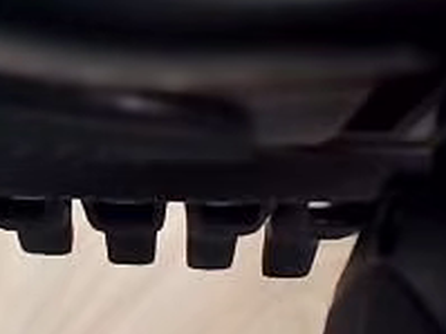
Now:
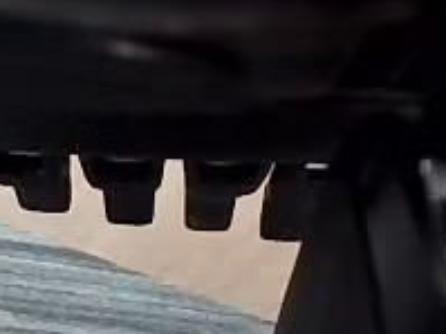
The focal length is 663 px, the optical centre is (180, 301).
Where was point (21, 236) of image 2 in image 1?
out of view
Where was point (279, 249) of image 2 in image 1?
out of view
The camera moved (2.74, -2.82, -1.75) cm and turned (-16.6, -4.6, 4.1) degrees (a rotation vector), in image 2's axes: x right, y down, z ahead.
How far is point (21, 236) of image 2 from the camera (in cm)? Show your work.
Match in image 1: out of view, so can't triangulate
Depth ≈ 59.1 cm
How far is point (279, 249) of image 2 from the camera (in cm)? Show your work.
Match in image 1: out of view, so can't triangulate
Depth ≈ 42.1 cm
